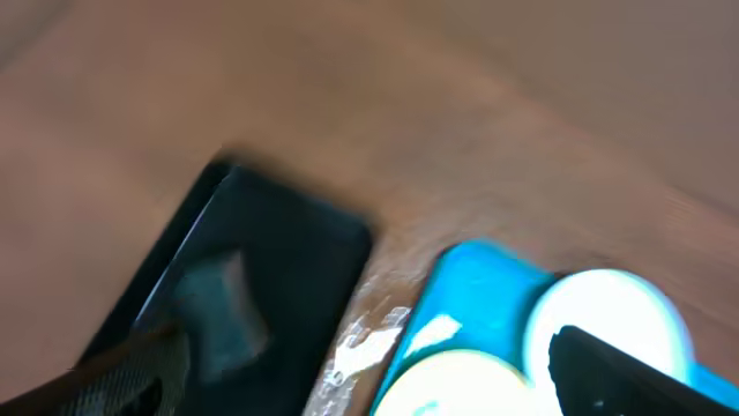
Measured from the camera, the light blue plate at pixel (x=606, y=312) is 42.7 cm away.
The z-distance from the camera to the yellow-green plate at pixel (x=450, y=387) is 38.0 cm.
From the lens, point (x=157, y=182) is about 38.7 cm away.
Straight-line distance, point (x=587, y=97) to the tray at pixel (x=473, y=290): 33.4 cm.
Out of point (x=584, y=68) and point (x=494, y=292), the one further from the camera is point (x=584, y=68).
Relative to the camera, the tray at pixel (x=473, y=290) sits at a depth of 41.6 cm.
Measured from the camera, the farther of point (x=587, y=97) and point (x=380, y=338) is point (x=587, y=97).
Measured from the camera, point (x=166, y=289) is 35.8 cm away.
